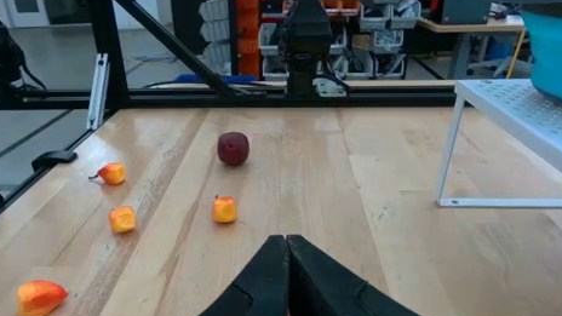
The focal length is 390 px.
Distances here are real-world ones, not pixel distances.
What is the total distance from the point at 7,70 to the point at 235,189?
0.584 meters

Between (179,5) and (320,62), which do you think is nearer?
(320,62)

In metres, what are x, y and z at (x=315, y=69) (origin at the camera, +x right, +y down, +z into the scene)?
(0.061, -0.162, 0.742)

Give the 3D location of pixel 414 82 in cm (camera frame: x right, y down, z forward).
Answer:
(27.6, -15.5, 85.1)

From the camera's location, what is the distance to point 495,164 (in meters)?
0.542

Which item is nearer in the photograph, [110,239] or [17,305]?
[17,305]

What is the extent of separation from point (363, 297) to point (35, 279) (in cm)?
36.4

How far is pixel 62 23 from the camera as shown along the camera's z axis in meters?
5.278

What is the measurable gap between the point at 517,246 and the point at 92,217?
1.443 ft

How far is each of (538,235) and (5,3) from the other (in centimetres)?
639.1

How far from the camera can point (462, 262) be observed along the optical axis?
14.33 inches

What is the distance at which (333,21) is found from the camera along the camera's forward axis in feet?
7.677

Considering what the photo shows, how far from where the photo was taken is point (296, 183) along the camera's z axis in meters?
0.493

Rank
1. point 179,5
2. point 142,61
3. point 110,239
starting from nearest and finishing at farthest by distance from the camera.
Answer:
point 110,239 < point 179,5 < point 142,61

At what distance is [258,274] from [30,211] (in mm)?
457

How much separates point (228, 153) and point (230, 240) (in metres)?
0.160

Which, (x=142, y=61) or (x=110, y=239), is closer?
(x=110, y=239)

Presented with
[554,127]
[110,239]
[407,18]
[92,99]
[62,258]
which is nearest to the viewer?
[554,127]

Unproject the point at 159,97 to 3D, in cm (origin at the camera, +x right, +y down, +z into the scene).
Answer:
(-24.3, -12.0, 76.5)

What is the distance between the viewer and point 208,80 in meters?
0.743

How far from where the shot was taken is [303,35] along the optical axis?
2.272ft

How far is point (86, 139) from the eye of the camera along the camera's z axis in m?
0.624

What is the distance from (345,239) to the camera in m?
0.392
